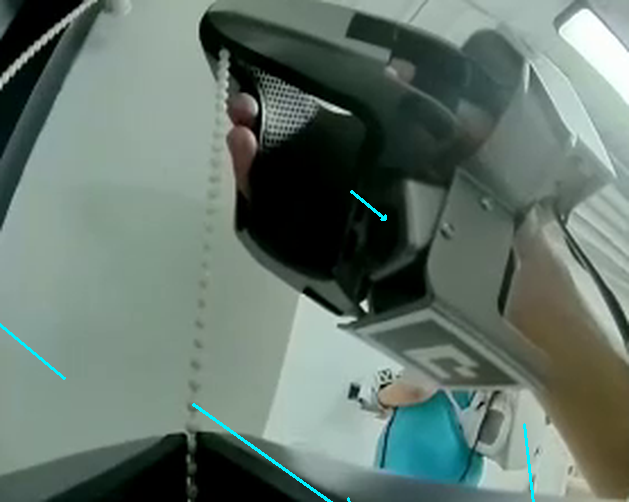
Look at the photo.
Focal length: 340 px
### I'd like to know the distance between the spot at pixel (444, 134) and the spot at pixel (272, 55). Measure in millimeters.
Around 70 millimeters.

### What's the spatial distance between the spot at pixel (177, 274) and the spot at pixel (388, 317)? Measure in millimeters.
Around 147 millimeters.

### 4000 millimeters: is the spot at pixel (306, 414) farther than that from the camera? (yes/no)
No.

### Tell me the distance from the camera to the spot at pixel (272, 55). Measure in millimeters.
Around 123 millimeters.

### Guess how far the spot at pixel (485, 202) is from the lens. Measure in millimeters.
Around 121 millimeters.

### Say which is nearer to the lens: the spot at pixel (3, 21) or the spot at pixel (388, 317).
The spot at pixel (388, 317).

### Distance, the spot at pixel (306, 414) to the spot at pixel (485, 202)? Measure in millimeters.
Around 1935 millimeters.

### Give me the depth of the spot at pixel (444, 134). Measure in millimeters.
Around 132 millimeters.

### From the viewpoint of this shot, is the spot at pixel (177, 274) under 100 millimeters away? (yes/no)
No.

